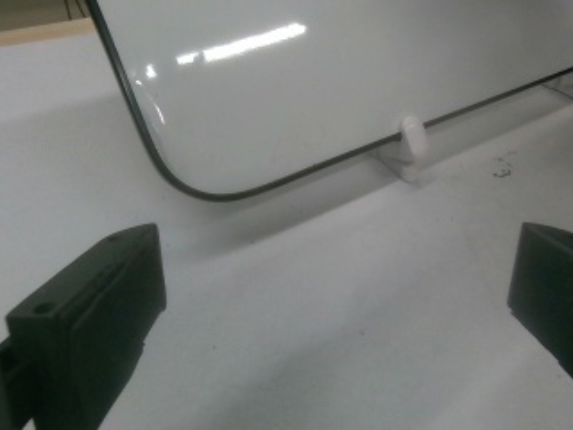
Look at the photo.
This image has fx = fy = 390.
What's the distance from my viewpoint to the surface at [255, 369]? In inches, please. Format: JSON
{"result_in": 5.7}
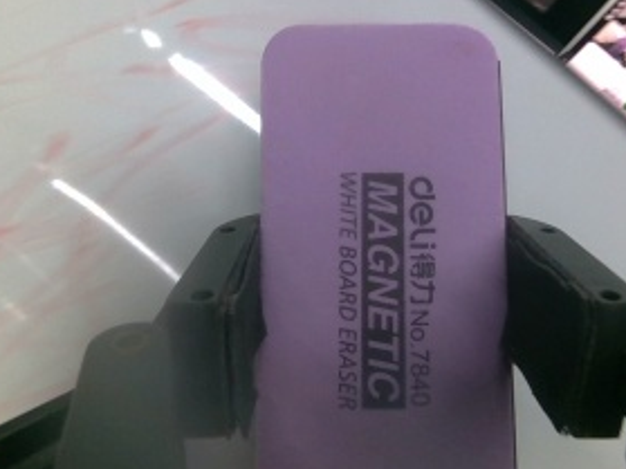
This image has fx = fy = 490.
What's the distance from my viewpoint to the surface at [346, 230]? In inches, please. Format: JSON
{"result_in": 3.4}
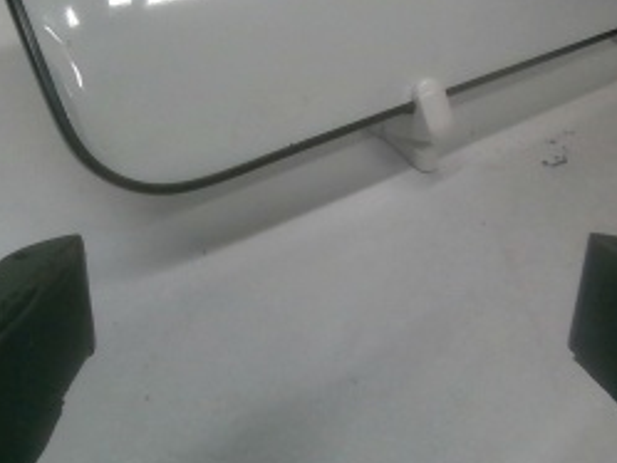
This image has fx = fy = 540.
What's the distance from my viewpoint to the surface at [541, 45]? In inches, please. Format: JSON
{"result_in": 8.9}
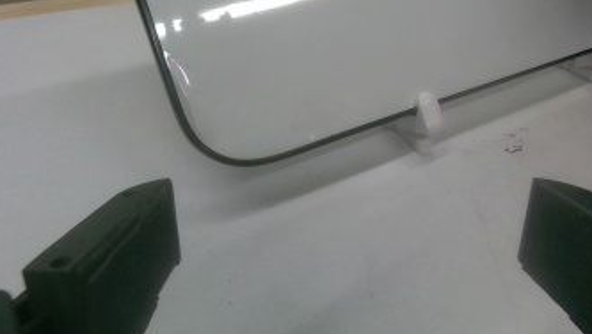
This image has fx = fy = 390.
What's the distance from my viewpoint to the surface at [495, 267]? In inches, please. Format: JSON
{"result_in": 6.7}
